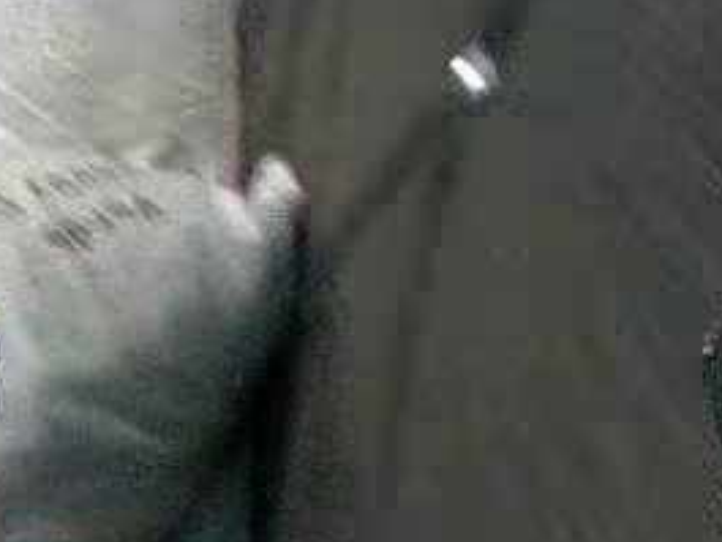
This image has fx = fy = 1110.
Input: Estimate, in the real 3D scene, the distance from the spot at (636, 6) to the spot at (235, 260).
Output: 33.4 centimeters
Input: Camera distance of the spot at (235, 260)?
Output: 54.8 centimeters
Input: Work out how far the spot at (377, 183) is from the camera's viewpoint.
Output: 44.7 centimeters
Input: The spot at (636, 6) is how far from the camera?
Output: 24.0 centimeters
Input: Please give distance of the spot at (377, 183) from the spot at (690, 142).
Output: 24.6 centimeters
